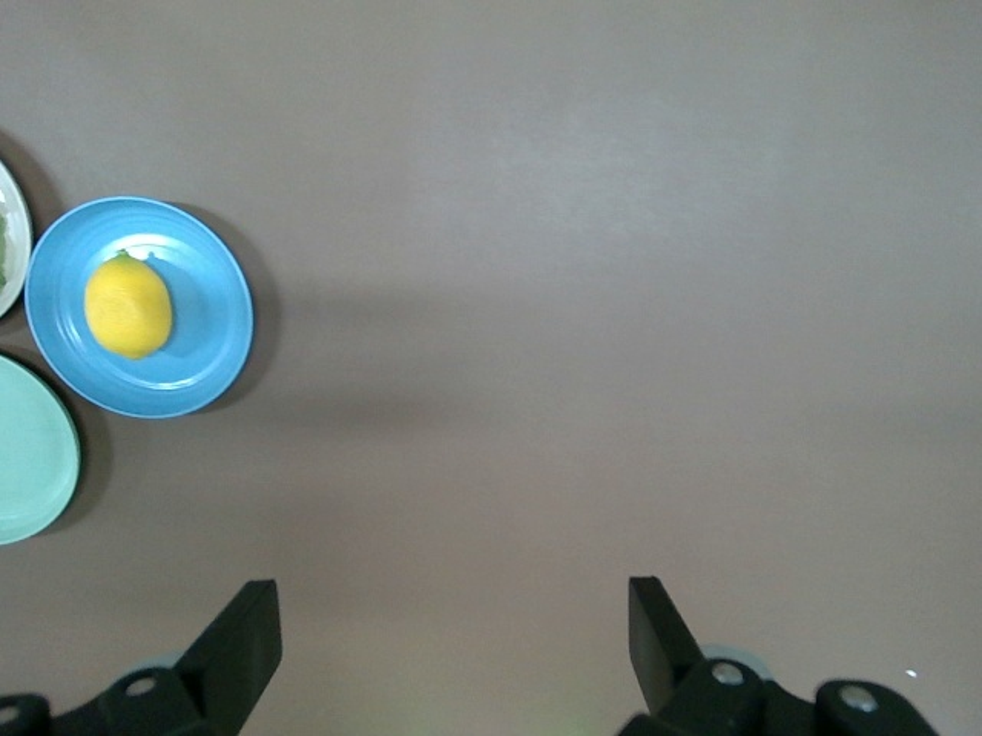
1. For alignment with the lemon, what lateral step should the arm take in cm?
left by 28.7
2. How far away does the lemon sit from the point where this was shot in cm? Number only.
48.3
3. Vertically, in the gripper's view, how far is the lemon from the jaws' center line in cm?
up by 8.0
